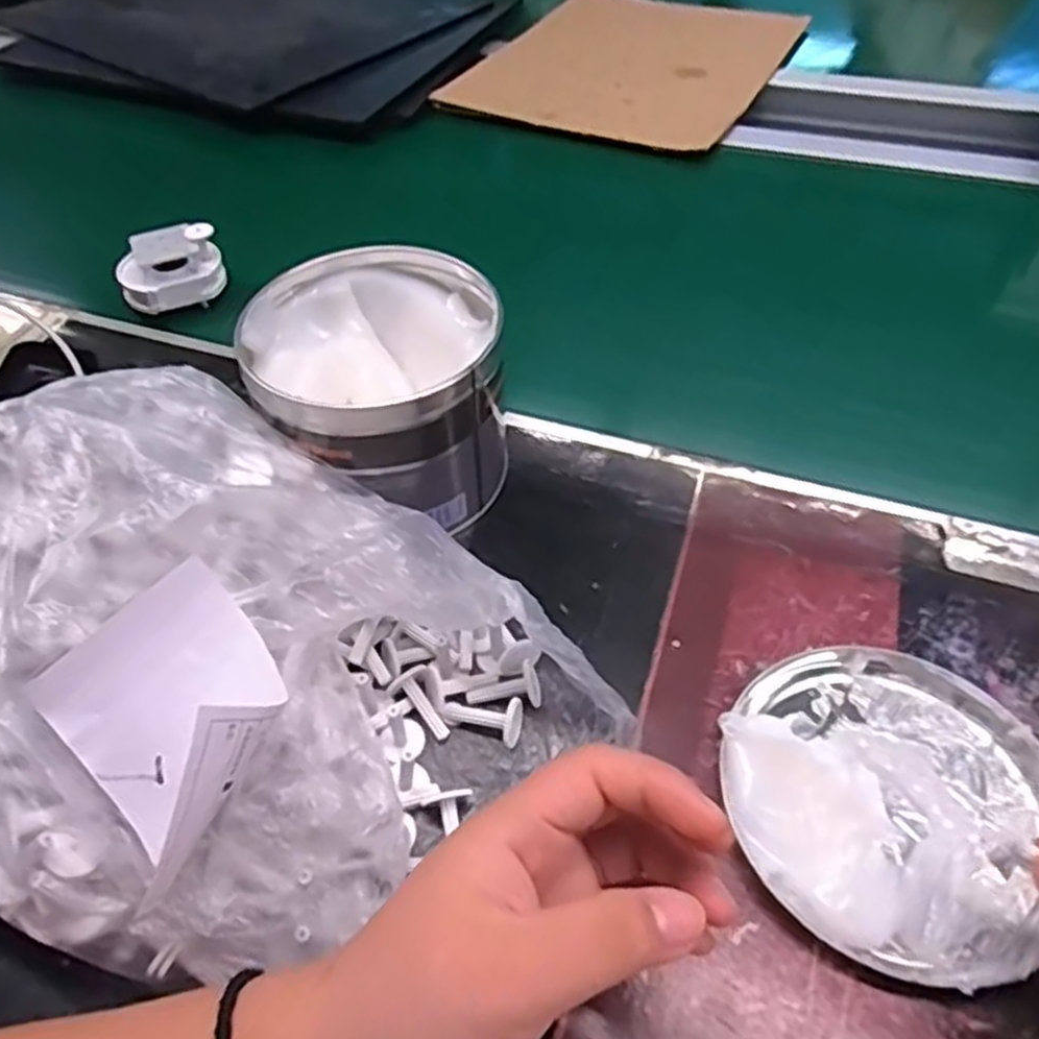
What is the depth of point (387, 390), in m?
0.37
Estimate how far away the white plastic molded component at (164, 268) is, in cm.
57.3
